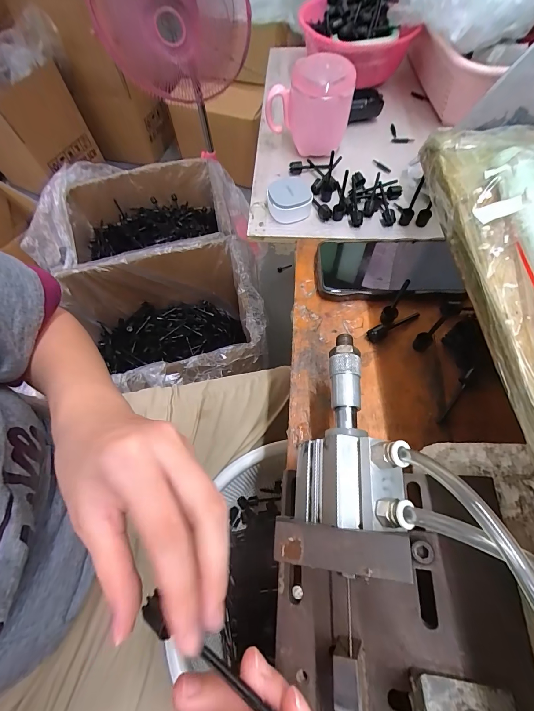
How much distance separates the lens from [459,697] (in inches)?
6.66

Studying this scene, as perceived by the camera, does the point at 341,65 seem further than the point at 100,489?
Yes

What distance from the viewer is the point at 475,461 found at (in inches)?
9.00

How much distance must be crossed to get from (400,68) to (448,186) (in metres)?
0.46

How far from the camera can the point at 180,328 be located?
33.96 inches

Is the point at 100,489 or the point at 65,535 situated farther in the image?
the point at 65,535

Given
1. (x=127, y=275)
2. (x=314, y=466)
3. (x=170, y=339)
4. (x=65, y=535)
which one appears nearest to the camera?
(x=314, y=466)

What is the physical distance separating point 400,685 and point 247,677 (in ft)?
0.40

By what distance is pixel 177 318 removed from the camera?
88.3 centimetres

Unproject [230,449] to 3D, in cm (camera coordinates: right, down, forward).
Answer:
(-5.2, 13.3, 44.3)

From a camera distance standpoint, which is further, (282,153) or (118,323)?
(118,323)

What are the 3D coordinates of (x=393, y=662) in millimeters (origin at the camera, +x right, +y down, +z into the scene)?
(76, 185, 188)

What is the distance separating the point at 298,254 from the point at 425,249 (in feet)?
0.59

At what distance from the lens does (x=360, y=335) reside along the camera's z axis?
32.7cm

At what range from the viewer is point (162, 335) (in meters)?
0.85

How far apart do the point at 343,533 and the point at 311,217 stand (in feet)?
1.21

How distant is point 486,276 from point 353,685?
0.24m

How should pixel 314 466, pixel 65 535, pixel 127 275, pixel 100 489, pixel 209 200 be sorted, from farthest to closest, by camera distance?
pixel 209 200 > pixel 127 275 > pixel 65 535 > pixel 314 466 > pixel 100 489

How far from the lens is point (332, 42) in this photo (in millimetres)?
450

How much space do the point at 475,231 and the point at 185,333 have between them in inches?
29.91

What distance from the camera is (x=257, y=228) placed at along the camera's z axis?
0.40 meters

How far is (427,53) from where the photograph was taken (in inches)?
20.42

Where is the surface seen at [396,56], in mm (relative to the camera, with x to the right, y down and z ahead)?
(200, -459, 479)
